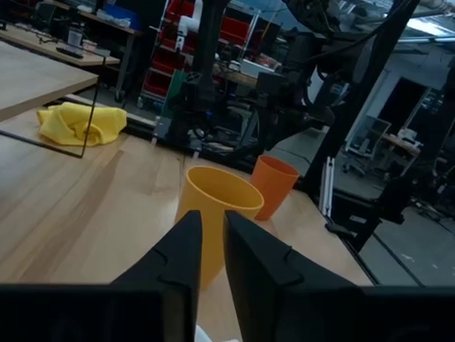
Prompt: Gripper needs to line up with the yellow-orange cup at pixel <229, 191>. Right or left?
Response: right

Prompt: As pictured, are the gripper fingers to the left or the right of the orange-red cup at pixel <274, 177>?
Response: left

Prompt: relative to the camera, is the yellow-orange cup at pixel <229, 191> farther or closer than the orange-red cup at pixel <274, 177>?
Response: closer

